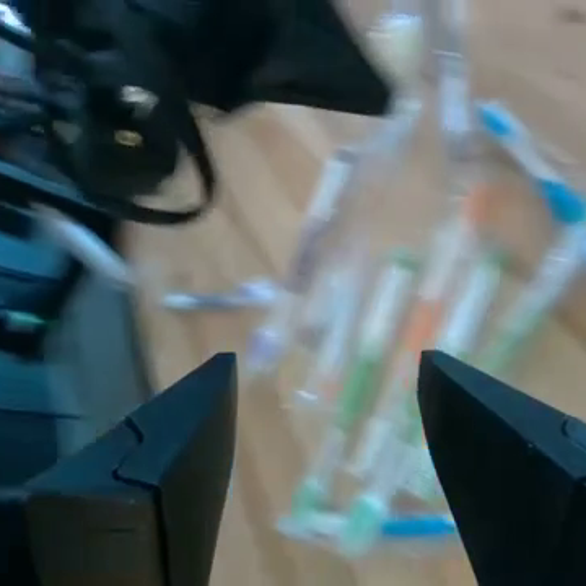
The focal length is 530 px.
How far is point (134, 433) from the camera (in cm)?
7.0
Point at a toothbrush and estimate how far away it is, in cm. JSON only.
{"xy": [391, 298], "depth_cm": 34.0}
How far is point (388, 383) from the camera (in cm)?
32.2
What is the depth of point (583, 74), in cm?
29.1
